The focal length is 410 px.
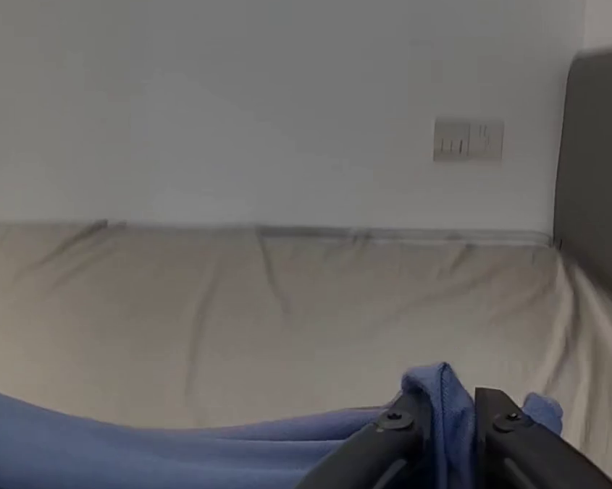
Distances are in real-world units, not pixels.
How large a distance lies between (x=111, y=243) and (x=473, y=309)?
35.86 inches

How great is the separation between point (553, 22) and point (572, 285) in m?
0.654

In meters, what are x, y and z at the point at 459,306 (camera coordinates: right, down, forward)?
(0.262, 0.111, 0.676)

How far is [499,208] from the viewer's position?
38.34 inches

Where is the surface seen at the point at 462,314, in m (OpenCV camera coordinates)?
(0.257, 0.121, 0.649)

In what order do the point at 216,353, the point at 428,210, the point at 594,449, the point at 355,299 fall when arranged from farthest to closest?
the point at 428,210 → the point at 355,299 → the point at 216,353 → the point at 594,449

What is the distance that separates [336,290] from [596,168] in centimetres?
58.4

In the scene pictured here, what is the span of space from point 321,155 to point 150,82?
1.679ft

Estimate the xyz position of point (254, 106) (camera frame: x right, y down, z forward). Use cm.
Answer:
(-14.2, -33.5, 100.4)

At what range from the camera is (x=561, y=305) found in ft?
2.069

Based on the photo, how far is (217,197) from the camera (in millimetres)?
1109

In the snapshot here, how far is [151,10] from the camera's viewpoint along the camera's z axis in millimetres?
960

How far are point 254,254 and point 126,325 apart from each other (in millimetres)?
349

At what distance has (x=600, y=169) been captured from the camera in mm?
652

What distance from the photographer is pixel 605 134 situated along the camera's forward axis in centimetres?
62.4

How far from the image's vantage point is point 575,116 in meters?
0.755

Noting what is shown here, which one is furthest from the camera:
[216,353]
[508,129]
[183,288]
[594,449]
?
[508,129]

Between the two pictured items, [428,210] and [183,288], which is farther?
[428,210]

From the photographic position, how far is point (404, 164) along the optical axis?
38.80 inches

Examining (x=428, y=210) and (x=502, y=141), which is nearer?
(x=502, y=141)

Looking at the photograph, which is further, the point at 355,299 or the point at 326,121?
the point at 326,121

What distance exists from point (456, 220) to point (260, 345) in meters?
0.635

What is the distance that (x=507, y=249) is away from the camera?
0.886m
